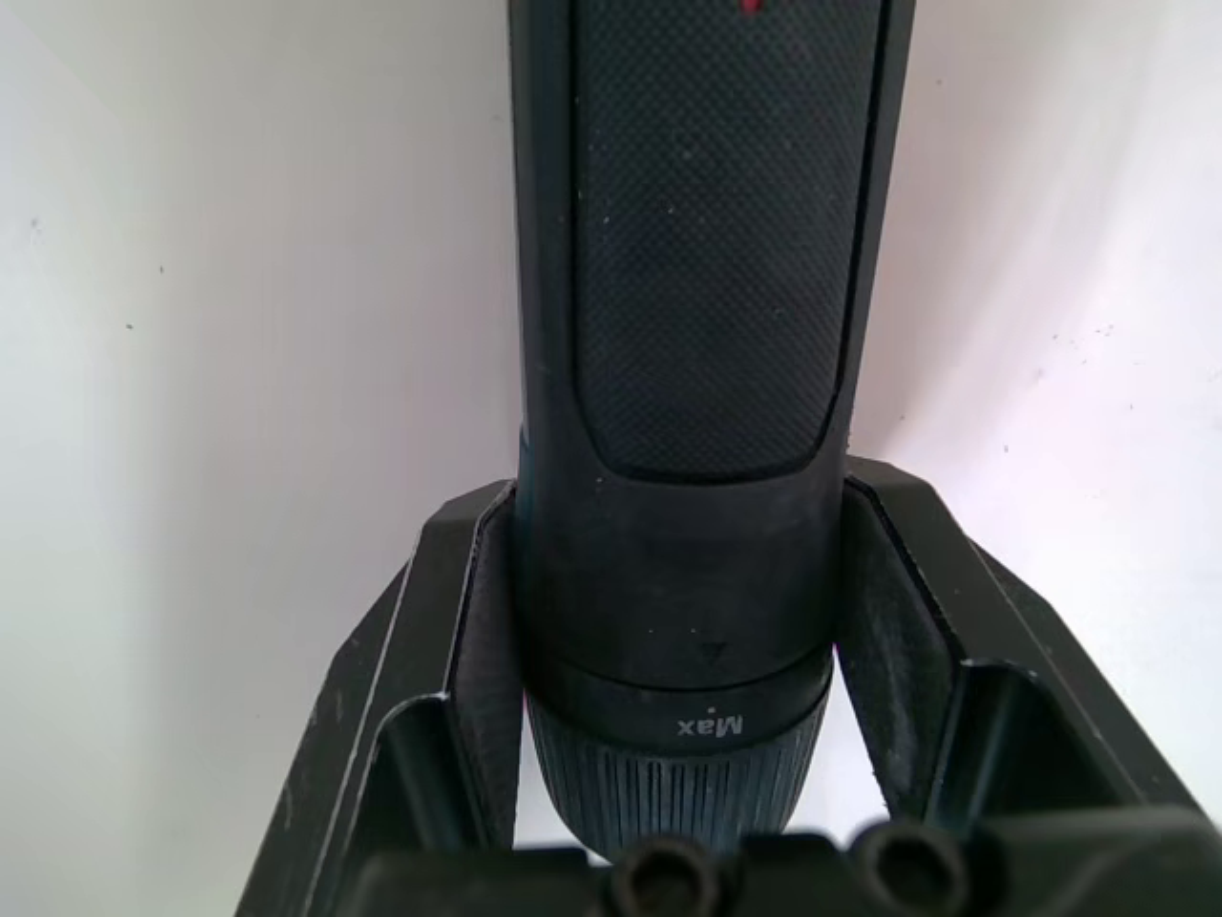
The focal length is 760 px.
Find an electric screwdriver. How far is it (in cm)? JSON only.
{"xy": [701, 151], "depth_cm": 5.9}
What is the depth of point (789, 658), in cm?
8.0
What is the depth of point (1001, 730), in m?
0.062
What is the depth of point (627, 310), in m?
0.064
